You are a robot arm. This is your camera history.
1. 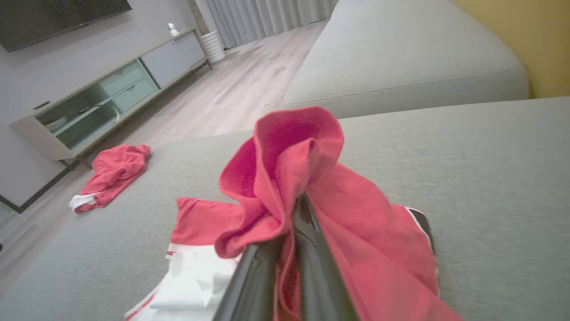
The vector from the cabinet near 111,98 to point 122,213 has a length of 201.1 cm.
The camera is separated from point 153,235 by 30.1 cm.
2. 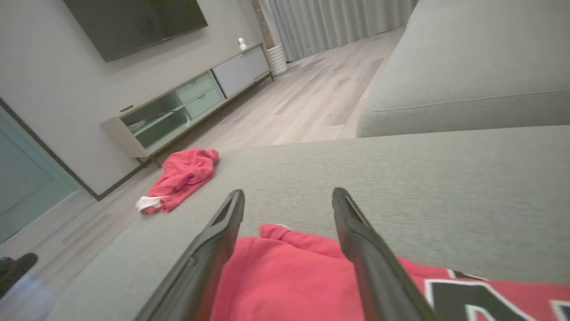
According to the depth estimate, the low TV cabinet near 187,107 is 205.1 cm from the camera.
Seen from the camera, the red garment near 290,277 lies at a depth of 15.0 cm.
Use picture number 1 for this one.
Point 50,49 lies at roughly 165.1 cm from the camera.
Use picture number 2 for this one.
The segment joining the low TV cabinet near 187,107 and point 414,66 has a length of 199.5 cm.
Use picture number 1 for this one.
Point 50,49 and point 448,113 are 269.7 cm apart.
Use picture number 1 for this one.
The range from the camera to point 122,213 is 37.3 cm.
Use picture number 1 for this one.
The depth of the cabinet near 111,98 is 181.6 cm.
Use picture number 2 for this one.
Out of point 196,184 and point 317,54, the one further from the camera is point 317,54.
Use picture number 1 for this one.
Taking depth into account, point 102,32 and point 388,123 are 284.7 cm apart.
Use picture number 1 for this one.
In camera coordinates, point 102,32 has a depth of 199.2 cm.
